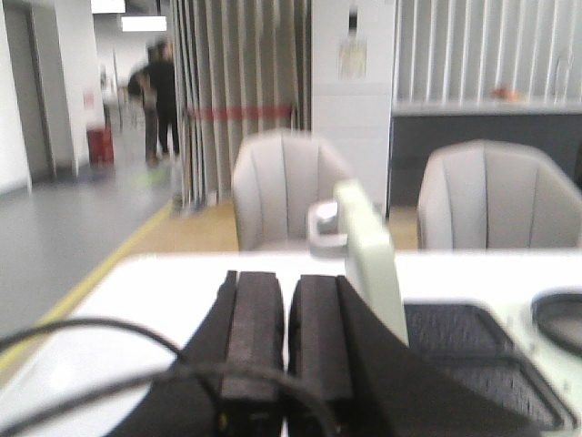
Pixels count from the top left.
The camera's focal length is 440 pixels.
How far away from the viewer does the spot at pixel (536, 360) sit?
Along the camera's viewing axis, the spot at pixel (536, 360) is 49.9 cm out.

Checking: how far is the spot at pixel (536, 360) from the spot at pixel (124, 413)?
The distance from the spot at pixel (536, 360) to the spot at pixel (124, 413) is 46.2 cm.

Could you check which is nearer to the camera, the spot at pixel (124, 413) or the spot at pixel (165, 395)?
Out of the spot at pixel (124, 413) and the spot at pixel (165, 395), closest to the camera is the spot at pixel (165, 395).

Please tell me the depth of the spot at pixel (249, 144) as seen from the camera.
The spot at pixel (249, 144) is at a depth of 175.9 cm.

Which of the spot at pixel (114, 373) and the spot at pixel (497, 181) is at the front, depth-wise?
Looking at the spot at pixel (114, 373) and the spot at pixel (497, 181), what sits nearer the lens is the spot at pixel (114, 373).

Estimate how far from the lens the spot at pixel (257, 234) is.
Relative to the camera, the spot at pixel (257, 234) sits at a depth of 173.7 cm.

